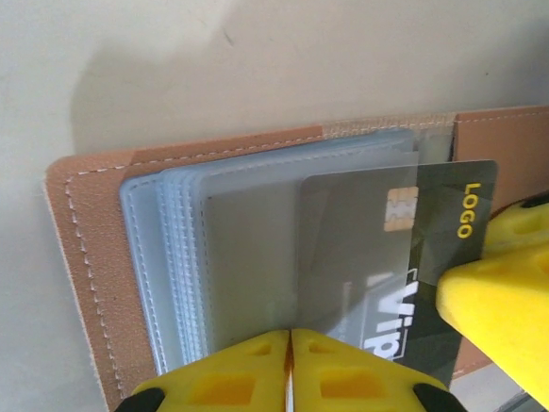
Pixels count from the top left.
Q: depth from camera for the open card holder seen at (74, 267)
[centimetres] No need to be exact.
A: 7
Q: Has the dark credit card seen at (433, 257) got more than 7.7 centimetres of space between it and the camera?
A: yes
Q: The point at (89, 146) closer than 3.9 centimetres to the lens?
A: no
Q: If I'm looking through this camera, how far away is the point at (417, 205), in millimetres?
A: 93
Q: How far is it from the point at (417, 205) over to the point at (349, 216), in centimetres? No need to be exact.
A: 2
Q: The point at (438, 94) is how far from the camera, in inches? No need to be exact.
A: 4
